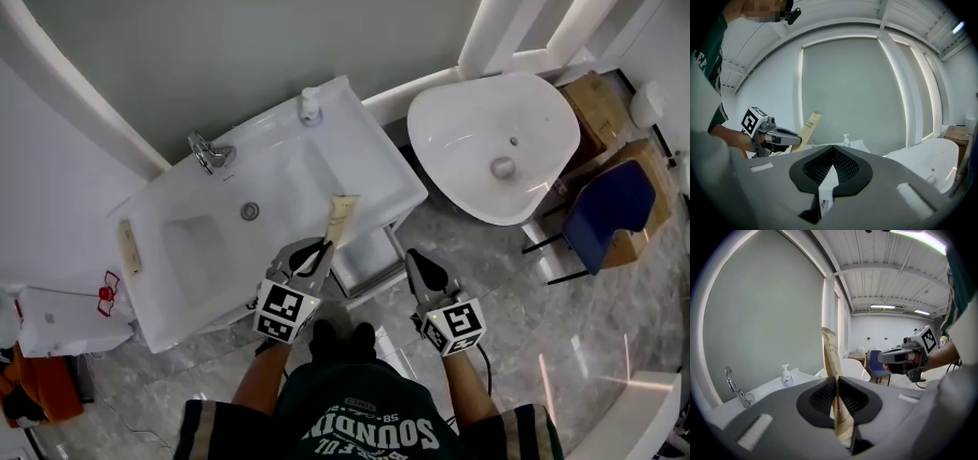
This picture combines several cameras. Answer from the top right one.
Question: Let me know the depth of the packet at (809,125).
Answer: That's 207mm.

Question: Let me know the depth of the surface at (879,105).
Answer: That's 810mm.

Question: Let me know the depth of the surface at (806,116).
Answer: That's 926mm.

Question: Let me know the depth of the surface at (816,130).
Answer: That's 902mm.

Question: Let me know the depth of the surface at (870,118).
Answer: That's 821mm.

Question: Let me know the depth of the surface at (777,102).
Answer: That's 823mm.

